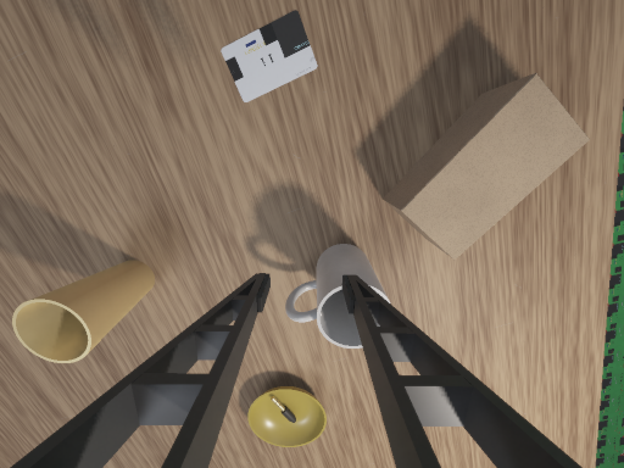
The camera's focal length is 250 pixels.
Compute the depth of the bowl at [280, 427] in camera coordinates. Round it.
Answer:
Approximately 16 in.
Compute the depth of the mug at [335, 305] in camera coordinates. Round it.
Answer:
Approximately 12 in.
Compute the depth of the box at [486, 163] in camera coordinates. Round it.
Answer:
Approximately 9 in.
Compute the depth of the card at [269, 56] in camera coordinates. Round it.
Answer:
Approximately 10 in.
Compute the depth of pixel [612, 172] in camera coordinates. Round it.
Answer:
Approximately 11 in.
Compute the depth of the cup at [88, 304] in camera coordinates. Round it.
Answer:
Approximately 9 in.
